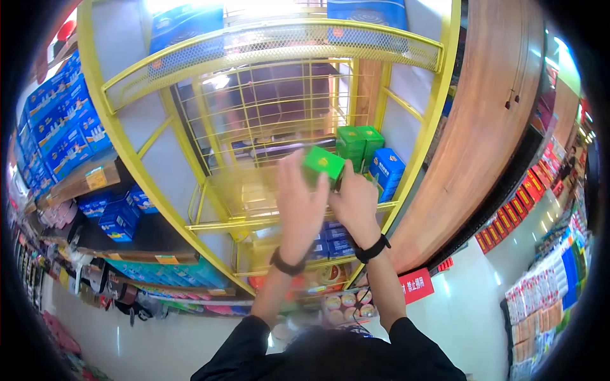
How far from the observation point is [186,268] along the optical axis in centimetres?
57.0

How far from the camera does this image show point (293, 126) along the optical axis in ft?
1.95

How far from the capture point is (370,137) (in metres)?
0.42

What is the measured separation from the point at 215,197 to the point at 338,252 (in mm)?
423

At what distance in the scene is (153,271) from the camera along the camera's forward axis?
58.0 cm

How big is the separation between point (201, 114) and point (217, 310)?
1.26 m

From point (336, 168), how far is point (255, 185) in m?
0.64

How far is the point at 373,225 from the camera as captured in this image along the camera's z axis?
334 mm

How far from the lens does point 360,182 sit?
35.1 cm

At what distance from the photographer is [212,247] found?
0.50 meters

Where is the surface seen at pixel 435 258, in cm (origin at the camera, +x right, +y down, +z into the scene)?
(78.9, 43.1, 90.1)

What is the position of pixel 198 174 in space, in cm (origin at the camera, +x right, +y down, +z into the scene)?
(-27.1, -3.0, 45.5)

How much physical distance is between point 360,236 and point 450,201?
39.9 centimetres

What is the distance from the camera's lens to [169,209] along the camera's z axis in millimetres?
316

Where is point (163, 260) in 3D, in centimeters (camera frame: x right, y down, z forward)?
(-43.7, 23.4, 46.3)

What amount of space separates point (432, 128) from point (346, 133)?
0.693 ft

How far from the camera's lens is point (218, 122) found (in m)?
0.57
